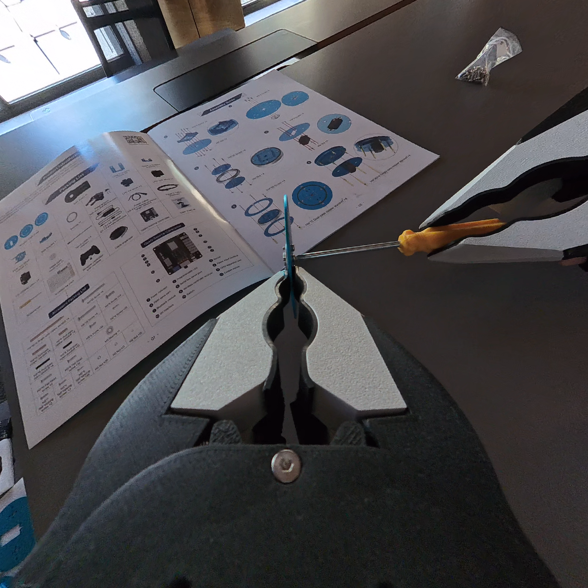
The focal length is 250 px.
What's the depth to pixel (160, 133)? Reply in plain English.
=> The depth of pixel (160, 133) is 31.5 centimetres.
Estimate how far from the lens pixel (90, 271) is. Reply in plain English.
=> The camera is separated from pixel (90, 271) by 21.2 centimetres.
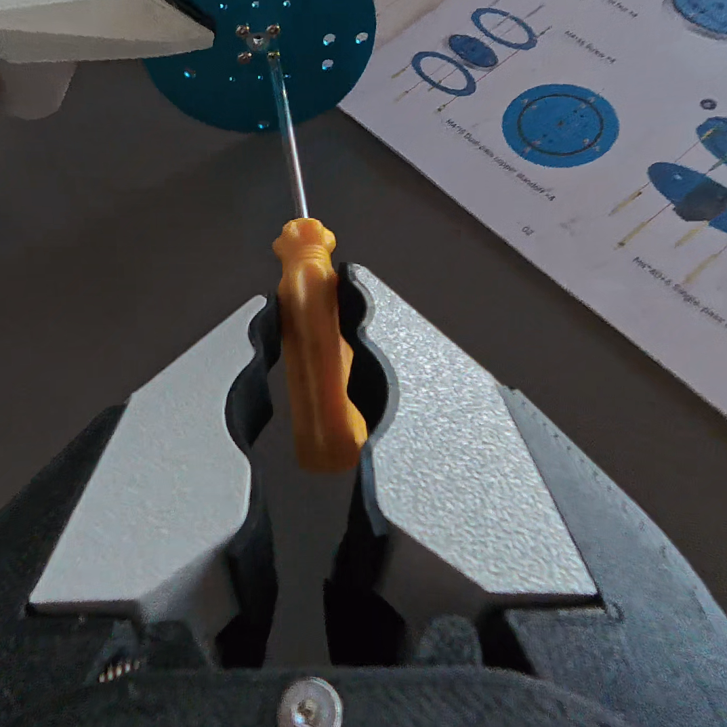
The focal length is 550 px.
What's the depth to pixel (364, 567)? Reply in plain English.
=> The depth of pixel (364, 567) is 15.3 centimetres.
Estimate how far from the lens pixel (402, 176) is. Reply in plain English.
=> The camera is separated from pixel (402, 176) by 20.1 centimetres.
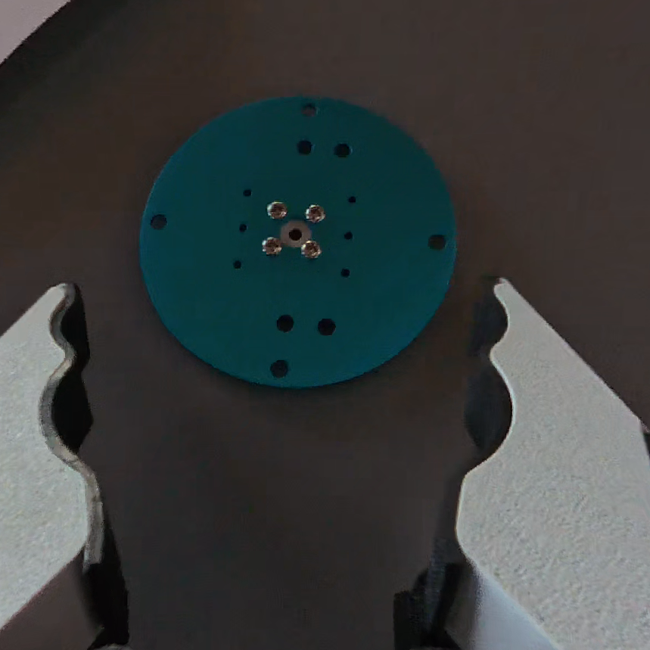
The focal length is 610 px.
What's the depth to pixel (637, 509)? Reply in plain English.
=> The depth of pixel (637, 509) is 7.8 centimetres.
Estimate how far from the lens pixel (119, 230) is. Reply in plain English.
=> The camera is separated from pixel (119, 230) by 16.0 centimetres.
